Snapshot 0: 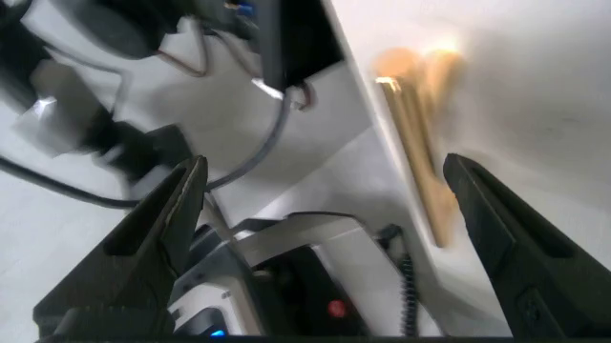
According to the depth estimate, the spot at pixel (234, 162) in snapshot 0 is 850 mm from the camera.
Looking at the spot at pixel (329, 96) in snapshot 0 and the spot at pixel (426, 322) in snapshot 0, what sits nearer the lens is the spot at pixel (426, 322) in snapshot 0.
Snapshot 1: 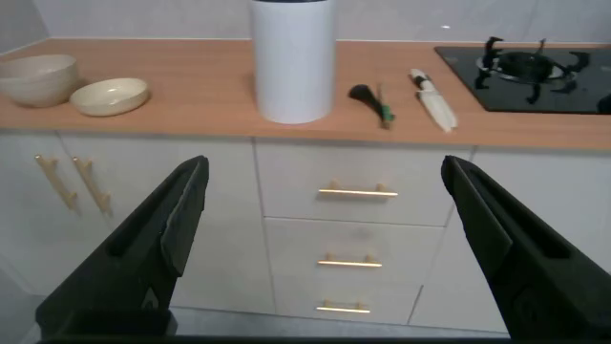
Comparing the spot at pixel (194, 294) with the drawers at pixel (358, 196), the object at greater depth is the spot at pixel (194, 294).
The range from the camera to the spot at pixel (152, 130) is 490 mm.
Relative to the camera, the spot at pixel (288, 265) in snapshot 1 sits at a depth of 693 mm.
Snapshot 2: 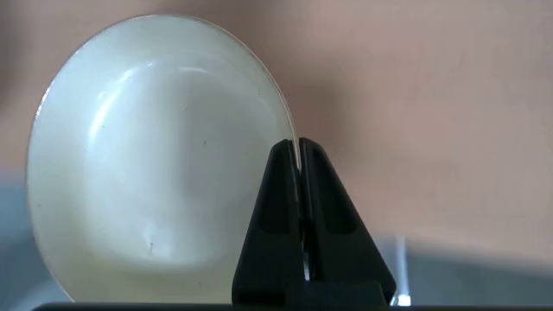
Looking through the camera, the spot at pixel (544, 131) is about 163 mm away.
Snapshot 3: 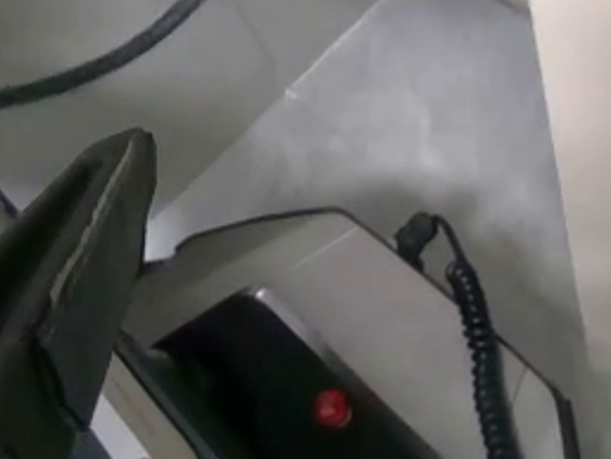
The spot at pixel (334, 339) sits 677 mm from the camera.
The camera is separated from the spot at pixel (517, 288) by 815 mm.
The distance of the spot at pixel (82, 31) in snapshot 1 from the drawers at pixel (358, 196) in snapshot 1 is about 971 mm.
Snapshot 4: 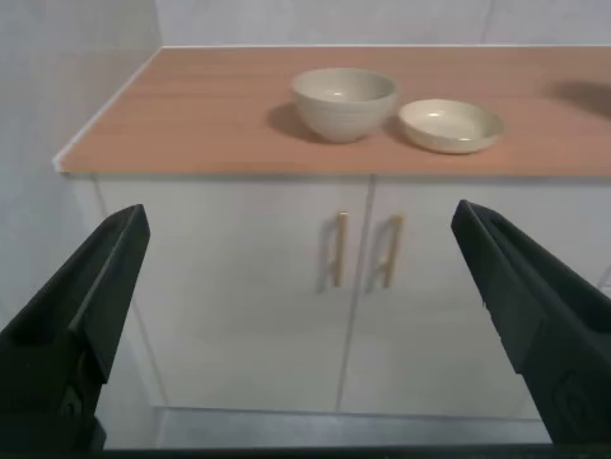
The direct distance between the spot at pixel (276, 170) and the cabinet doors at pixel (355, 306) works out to 253 mm.
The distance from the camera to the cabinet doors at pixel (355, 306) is 621 mm.
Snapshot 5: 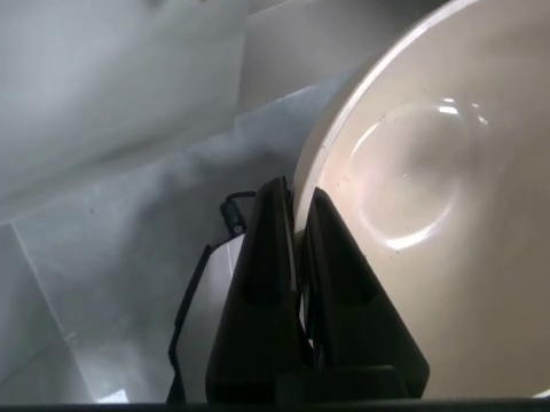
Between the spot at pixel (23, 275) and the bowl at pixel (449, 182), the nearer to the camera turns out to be the bowl at pixel (449, 182).
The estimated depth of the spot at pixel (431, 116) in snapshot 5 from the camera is 172 mm.
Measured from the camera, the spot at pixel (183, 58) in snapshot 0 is 607 mm away.
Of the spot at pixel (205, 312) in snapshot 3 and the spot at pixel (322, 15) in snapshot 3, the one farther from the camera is the spot at pixel (322, 15) in snapshot 3.
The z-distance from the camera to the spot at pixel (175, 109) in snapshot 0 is 678 mm.
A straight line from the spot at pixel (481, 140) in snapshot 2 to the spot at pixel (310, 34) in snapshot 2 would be 129 mm long.
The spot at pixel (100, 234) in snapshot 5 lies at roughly 672 mm from the camera.
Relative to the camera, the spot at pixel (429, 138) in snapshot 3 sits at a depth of 916 mm.
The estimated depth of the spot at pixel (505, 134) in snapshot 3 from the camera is 874 mm.
